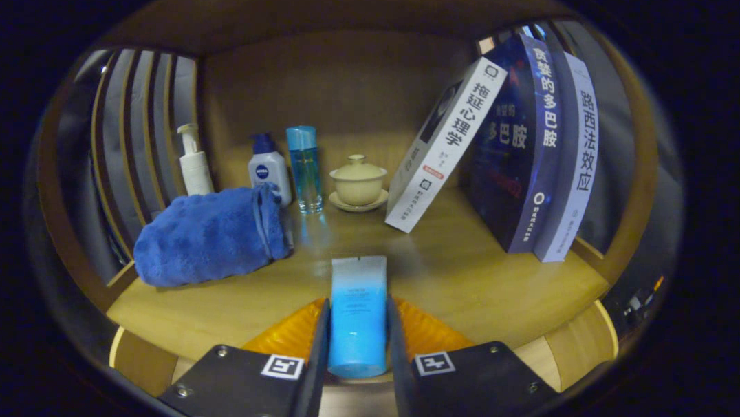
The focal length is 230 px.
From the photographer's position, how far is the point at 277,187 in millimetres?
333

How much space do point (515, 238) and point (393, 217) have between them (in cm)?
14.3

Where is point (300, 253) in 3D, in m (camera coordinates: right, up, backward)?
(-0.075, -0.056, -0.231)

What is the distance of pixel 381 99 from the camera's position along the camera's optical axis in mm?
350

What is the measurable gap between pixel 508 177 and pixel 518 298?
0.15m

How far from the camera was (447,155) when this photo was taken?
22.1cm

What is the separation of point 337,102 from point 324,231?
0.25 metres

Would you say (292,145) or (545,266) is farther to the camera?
(292,145)

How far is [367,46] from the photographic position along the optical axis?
0.992 ft

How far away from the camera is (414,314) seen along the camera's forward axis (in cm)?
11.7

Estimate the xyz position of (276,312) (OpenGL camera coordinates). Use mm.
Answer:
(-74, -95, -150)

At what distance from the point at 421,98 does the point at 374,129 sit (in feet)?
0.37

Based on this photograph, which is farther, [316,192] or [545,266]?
[316,192]

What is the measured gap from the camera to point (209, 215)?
18.4cm

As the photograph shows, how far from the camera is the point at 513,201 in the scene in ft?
0.68

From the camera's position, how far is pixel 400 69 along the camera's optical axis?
0.33m

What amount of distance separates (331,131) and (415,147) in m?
0.15

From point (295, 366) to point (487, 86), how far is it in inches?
11.37

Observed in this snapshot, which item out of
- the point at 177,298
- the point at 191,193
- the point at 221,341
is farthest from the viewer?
the point at 191,193

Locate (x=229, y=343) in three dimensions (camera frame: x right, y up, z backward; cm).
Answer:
(-10.2, -11.4, -11.2)

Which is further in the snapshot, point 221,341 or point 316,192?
point 316,192

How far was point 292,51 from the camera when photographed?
0.945 ft

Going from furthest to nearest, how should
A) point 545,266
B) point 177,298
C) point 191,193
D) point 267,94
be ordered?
1. point 267,94
2. point 191,193
3. point 545,266
4. point 177,298
